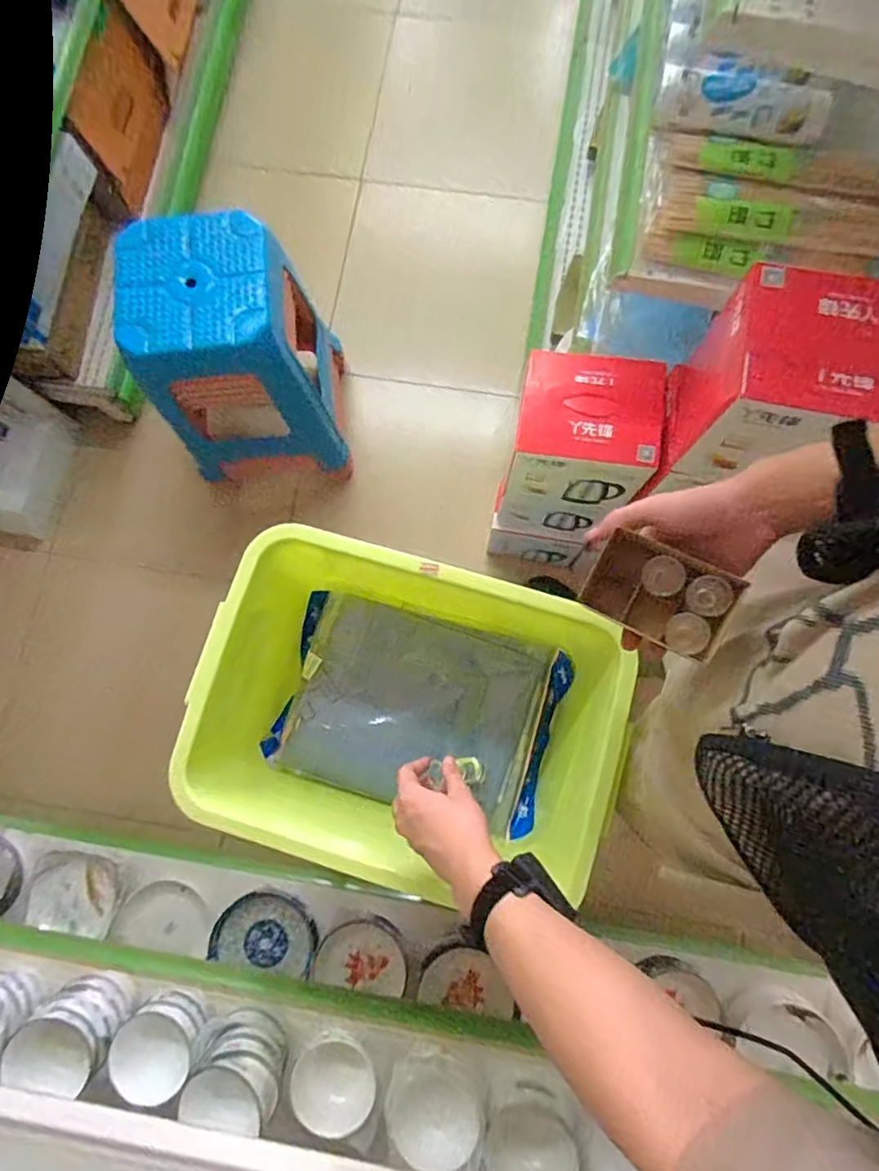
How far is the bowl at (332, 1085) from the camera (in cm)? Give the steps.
Endpoints: (332, 1030), (332, 1141)
Physical span ≈ 15.2 cm
Apparent span = 1141 − 1030 = 111 px
Focal length ≈ 580 px
Depth = focal length × physical span ÷ apparent span = 580 × 15.2 ÷ 111 = 79.4 cm
